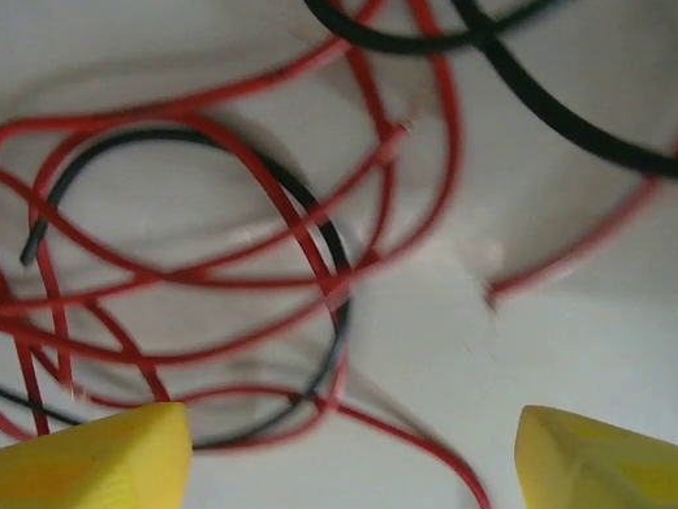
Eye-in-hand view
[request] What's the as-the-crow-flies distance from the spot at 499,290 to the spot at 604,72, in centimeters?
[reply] Around 4.9 centimeters.
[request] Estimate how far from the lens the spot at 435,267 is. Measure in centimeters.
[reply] The camera is 11.4 centimeters from the spot at 435,267.
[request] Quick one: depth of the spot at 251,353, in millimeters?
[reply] Maybe 140 millimeters.
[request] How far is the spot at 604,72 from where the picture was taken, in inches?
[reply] Estimated at 3.5 inches.
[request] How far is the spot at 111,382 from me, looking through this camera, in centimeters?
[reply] Roughly 16.0 centimeters from the viewpoint.
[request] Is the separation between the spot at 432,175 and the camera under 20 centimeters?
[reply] Yes.
